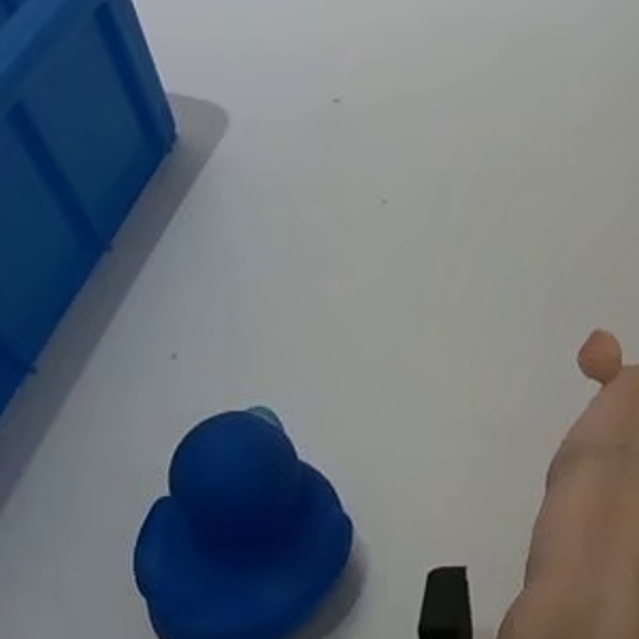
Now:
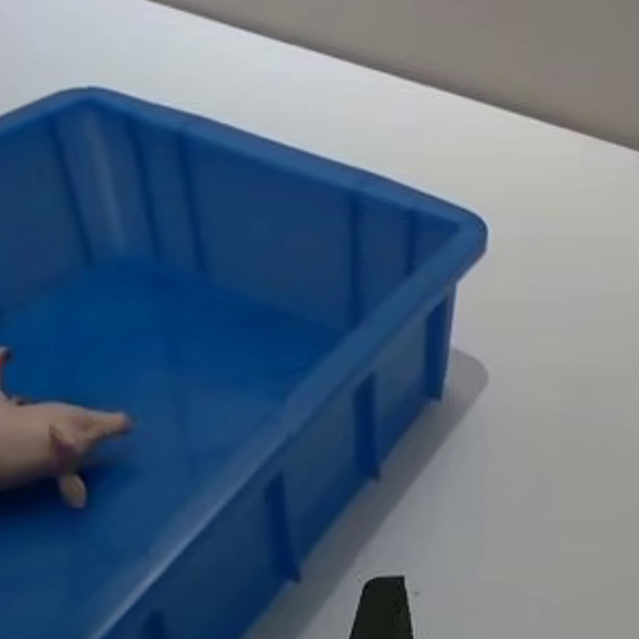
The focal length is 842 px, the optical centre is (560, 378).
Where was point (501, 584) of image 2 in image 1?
[270, 326]
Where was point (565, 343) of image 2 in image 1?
[312, 65]
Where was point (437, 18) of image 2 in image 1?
out of view
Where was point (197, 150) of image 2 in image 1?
out of view
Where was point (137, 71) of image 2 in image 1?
out of view
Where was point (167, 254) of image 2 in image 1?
out of view
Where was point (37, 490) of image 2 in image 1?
out of view
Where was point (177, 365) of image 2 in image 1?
out of view
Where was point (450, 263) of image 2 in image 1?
out of view
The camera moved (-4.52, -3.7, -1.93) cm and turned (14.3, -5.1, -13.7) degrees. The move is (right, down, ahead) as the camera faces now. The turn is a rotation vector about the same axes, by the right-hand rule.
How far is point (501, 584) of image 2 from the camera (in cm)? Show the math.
In image 1: (270, 326)
Lens distortion: small
Corrected for the turn = (270, 326) rotated by (-14.3, 5.1, 13.7) degrees = (345, 477)
Parallax in x = 345 - 501 = -156 px
Pixels from centre = 345 - 560 = -215 px
Depth = (focal length × move right - pixels from centre × move ahead) / parallax = (842 × (-4.52) - (-215) × (-1.93)) / (-156) = (-3805.84 - 414.95) / (-156) = -4220.79 / (-156) = 27.1 cm
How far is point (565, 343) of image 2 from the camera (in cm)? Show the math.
In image 1: (312, 65)
Lens distortion: small
Corrected for the turn = (312, 65) rotated by (-14.3, 5.1, 13.7) degrees = (454, 254)
Parallax in x = 454 - 565 = -111 px
Pixels from centre = 454 - 560 = -106 px
Depth = (focal length × move right - pixels from centre × move ahead) / parallax = (842 × (-4.52) - (-106) × (-1.93)) / (-111) = (-3805.84 - 204.58) / (-111) = -4010.42 / (-111) = 36.1 cm
